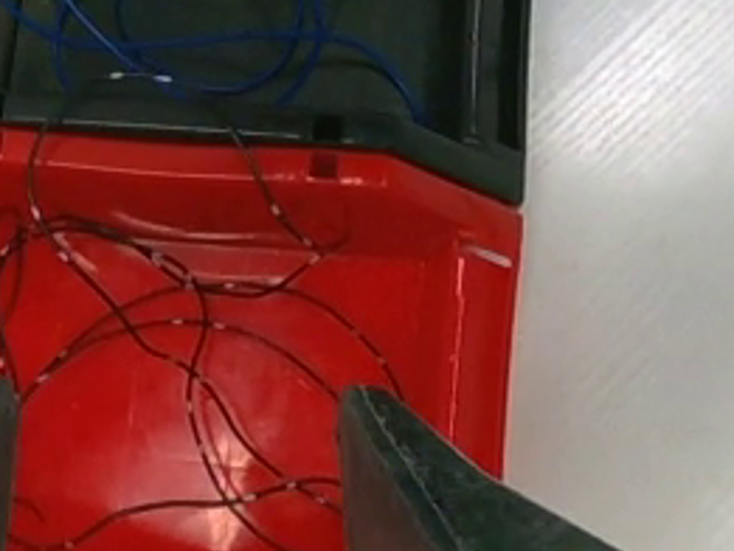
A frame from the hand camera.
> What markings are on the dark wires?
Small pale marks along their length
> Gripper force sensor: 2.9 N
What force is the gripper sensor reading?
2.9 N
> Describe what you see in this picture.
Two gripper fingers reach over a red bin with dark wires in it, next to a black bin holding blue wires, on a pale surface.
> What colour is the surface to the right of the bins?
Light grey
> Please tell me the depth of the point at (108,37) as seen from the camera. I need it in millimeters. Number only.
365
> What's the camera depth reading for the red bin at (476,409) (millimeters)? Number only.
311
